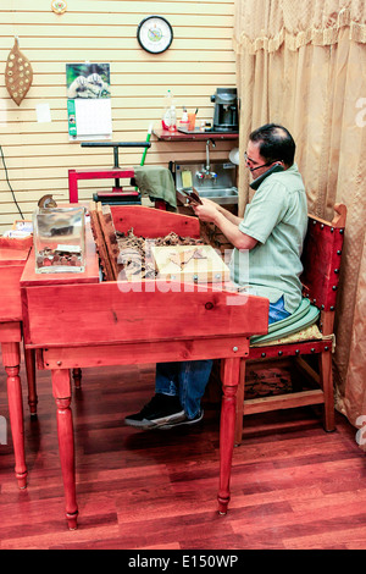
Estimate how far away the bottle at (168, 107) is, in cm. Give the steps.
Edge pixels: (170, 89), (165, 130)
Physical size ≈ 32.3 cm
Size in the image = √((170 − 165)² + (130 − 89)²) = 41 px
Focal length ≈ 550 px
Depth = focal length × physical size ÷ size in the image = 550 × 32.3 ÷ 41 = 433.3 cm
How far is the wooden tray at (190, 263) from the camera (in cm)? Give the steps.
Edge pixels: (155, 267), (228, 268)
Physical size ≈ 28.9 cm
Size in the image = √((228 − 155)² + (268 − 267)²) = 73 px
Depth = focal length × physical size ÷ size in the image = 550 × 28.9 ÷ 73 = 217.7 cm
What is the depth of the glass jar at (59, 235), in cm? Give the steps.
Edge pixels: (59, 207), (59, 273)
Physical size ≈ 23.2 cm
Size in the image = 273 − 207 = 66 px
Depth = focal length × physical size ÷ size in the image = 550 × 23.2 ÷ 66 = 193.3 cm
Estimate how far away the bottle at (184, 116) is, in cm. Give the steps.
Edge pixels: (183, 106), (183, 130)
Physical size ≈ 18.7 cm
Size in the image = 130 − 106 = 24 px
Depth = focal length × physical size ÷ size in the image = 550 × 18.7 ÷ 24 = 428.5 cm
